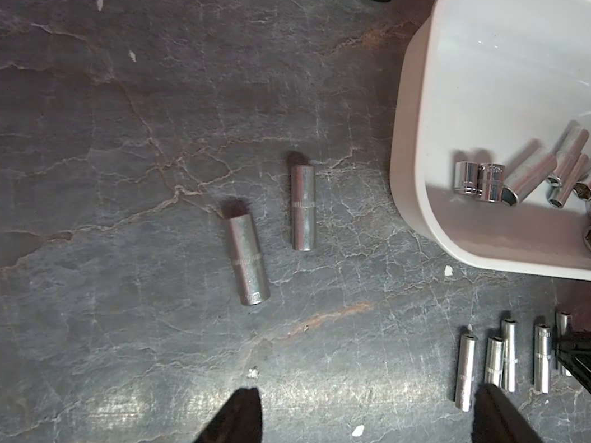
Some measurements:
Is the surface at <286, 292> at less than 10 centimeters from the camera?
Answer:
nope
If I'm looking through this camera, how far away is the surface at <59, 308> in cm? Round it. Tell me briefly.
Answer:
About 23 centimeters from the camera.
Could you estimate how far the surface at <364, 292> is from the camera in cm? Round it. Tell me briefly.
Answer:
25 centimeters.
